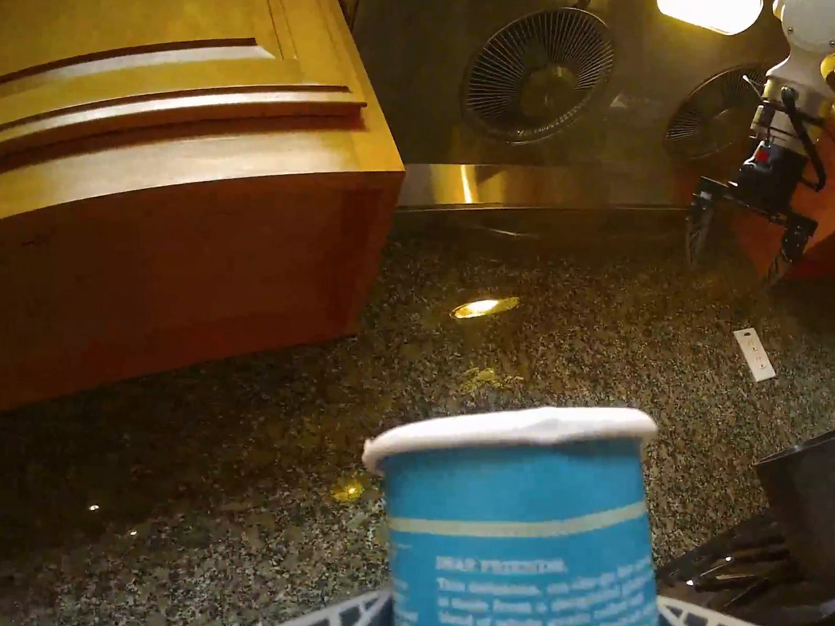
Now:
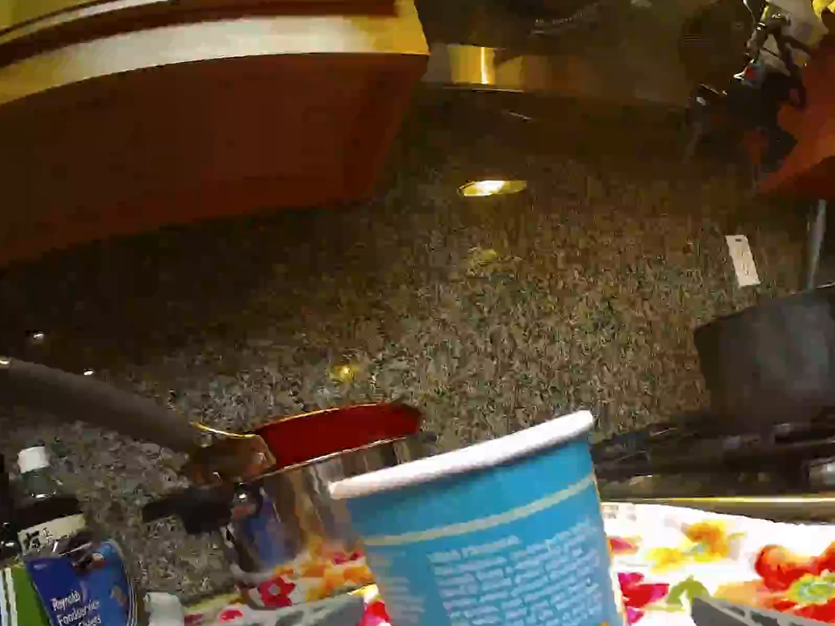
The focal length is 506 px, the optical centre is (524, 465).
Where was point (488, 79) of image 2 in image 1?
[471, 198]
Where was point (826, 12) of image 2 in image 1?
[832, 77]
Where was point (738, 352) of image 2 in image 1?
[828, 494]
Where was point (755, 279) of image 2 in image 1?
[771, 372]
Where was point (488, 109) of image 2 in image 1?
[473, 228]
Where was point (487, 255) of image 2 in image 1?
[488, 381]
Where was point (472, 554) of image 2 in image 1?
moved
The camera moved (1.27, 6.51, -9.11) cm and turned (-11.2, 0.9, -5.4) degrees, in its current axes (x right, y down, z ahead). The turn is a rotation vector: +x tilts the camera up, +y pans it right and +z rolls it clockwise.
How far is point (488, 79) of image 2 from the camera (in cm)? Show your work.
In image 1: (471, 198)
Lens distortion: too large to triangulate
Estimated depth: about 71.3 cm
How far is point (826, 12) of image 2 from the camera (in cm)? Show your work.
In image 1: (832, 77)
Lens distortion: too large to triangulate
Estimated depth: about 45.3 cm
